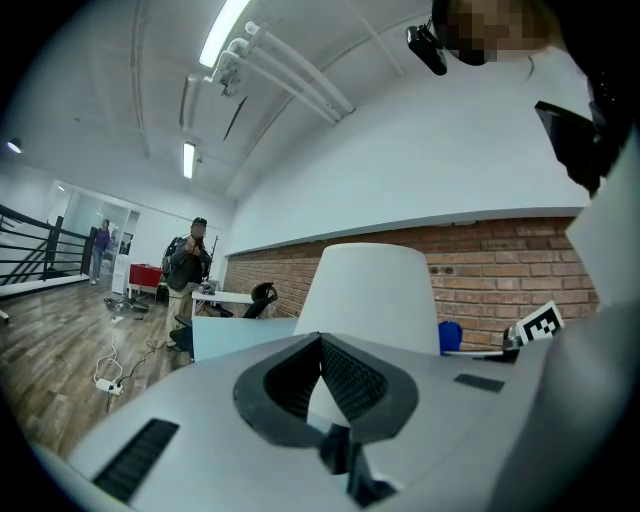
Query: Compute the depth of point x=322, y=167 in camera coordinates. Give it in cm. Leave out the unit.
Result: 129.7
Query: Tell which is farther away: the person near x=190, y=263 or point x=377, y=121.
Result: person near x=190, y=263
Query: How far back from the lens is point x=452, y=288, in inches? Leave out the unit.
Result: 22.4
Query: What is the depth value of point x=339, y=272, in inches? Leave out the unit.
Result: 6.2
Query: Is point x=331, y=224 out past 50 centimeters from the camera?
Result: yes
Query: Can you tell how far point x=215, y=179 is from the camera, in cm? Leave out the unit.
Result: 313.3
